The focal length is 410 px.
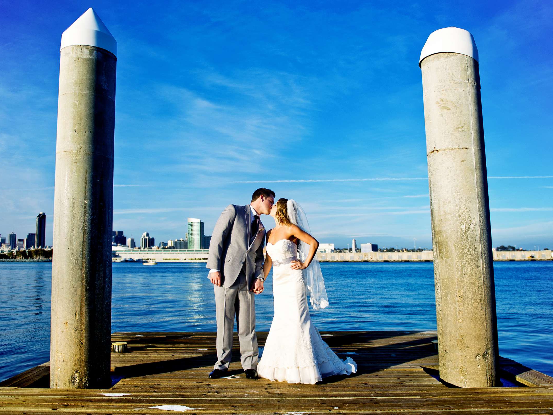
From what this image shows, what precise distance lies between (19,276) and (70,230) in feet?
185

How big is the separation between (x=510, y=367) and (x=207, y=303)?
765 inches

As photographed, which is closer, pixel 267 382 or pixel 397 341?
pixel 267 382

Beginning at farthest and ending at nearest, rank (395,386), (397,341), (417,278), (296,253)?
(417,278) → (397,341) → (296,253) → (395,386)

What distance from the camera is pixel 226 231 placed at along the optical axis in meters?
4.43

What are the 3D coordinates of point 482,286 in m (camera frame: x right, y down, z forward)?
(1.94, 0.75, 3.79)

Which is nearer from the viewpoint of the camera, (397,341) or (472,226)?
(472,226)

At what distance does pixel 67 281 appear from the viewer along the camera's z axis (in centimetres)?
385

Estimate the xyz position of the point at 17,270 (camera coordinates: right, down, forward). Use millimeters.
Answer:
(-45583, 11092, 72552)

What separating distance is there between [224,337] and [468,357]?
241 cm

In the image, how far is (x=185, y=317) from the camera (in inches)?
669

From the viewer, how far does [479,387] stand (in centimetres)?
365

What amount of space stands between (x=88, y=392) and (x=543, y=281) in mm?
50422

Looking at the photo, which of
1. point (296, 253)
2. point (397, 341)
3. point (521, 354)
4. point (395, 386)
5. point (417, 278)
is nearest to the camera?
point (395, 386)

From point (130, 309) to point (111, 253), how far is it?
17.0 metres

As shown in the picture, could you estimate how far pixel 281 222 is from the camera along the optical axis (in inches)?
180

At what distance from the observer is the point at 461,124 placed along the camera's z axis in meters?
3.90

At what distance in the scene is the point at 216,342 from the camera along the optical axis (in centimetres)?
424

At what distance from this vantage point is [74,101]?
3970 millimetres

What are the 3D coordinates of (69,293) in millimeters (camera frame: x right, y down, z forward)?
(-1938, 808, 3844)

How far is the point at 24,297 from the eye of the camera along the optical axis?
80.4 feet

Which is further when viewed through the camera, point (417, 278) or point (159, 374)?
point (417, 278)

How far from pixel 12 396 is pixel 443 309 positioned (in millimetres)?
3904
